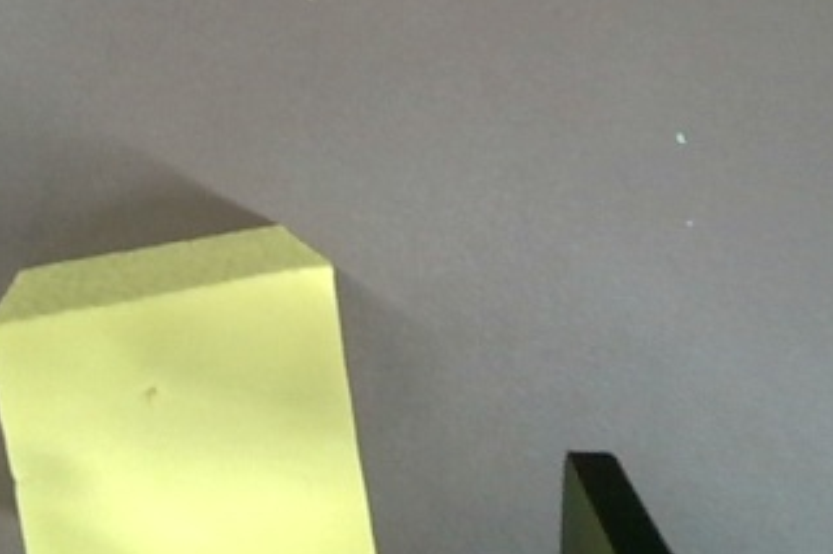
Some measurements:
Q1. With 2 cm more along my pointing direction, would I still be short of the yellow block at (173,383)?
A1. No

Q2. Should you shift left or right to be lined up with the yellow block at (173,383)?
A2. Left

